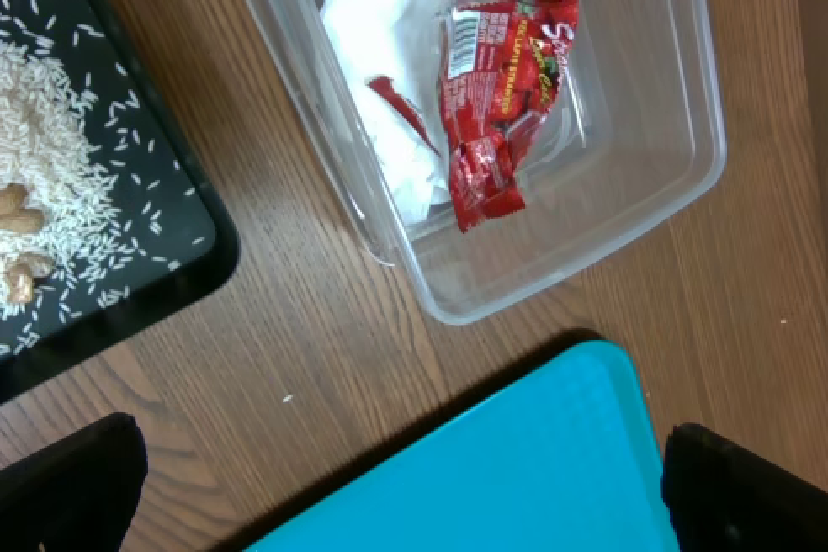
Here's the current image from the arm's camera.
Question: Can you see if the red wrapper is left of the fingertips? (yes/no)
Answer: no

Question: At what distance from the camera does the red wrapper appear? Report lengths in mm.
Answer: ~283mm

Question: How far do you have to raise or lower the gripper, in its own frame, to point straight at the red wrapper? Report lengths in mm.
Answer: 19mm up

